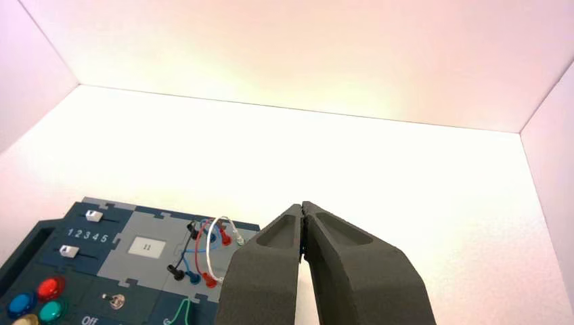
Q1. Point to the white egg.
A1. No white egg in this image

Q2. For this image, determine the depth of the top switch. Use metres.
A2. 0.358 m

